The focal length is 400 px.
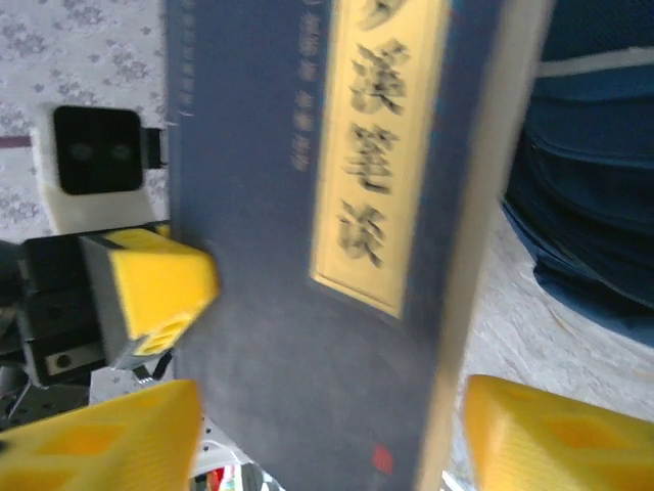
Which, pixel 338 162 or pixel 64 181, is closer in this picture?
pixel 338 162

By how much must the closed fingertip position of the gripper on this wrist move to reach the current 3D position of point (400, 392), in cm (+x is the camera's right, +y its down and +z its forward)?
(1.7, 0.1, 0.7)

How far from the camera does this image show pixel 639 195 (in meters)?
0.205

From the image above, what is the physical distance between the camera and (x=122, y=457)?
62mm

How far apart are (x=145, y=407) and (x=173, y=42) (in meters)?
0.130

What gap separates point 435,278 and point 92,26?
0.683m

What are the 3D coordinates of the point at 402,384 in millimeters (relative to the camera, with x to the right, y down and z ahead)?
(18, 34, 99)

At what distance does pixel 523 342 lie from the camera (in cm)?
32.1

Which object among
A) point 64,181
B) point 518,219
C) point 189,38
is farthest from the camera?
point 518,219

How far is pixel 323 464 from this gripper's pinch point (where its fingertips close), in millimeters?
48

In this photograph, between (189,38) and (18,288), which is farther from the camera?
(18,288)

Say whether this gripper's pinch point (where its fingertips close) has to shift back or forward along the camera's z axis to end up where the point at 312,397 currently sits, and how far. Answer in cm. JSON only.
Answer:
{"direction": "forward", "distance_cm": 3.1}

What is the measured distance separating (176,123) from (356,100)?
0.089 meters

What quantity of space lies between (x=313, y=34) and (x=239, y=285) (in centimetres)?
8.4

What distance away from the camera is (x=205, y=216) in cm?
15.0

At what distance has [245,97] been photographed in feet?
0.404

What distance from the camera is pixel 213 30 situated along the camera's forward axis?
0.424 feet

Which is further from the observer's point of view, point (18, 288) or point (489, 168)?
point (18, 288)

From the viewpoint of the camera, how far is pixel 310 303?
117 millimetres

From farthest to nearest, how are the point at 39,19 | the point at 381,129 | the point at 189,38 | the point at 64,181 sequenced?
the point at 39,19
the point at 64,181
the point at 189,38
the point at 381,129

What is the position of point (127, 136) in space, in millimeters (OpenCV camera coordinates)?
(-103, -56, 202)

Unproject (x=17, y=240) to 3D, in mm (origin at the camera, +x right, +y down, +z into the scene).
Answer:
(-459, -8, 584)

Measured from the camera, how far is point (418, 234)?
0.292 ft

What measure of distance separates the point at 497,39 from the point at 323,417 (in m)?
0.108

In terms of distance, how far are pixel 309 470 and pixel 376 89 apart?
0.392 ft

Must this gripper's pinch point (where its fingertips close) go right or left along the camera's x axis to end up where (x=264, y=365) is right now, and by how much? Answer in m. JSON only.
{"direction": "left", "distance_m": 0.023}

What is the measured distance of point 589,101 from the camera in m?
0.226
